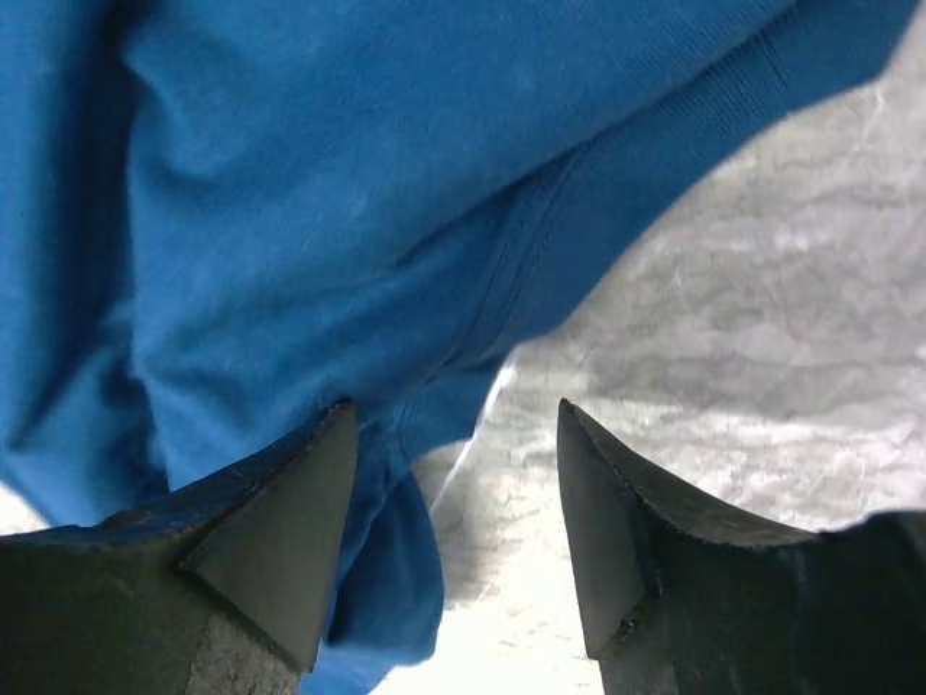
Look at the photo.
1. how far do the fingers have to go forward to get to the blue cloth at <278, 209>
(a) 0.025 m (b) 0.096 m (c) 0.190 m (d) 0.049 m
(a)
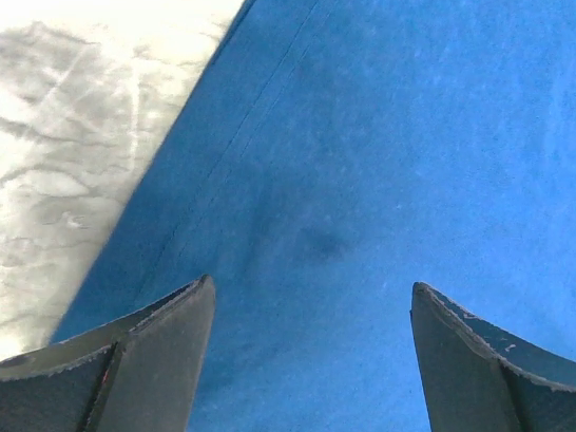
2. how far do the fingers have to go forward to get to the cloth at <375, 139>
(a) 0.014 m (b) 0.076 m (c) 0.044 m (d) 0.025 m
(b)
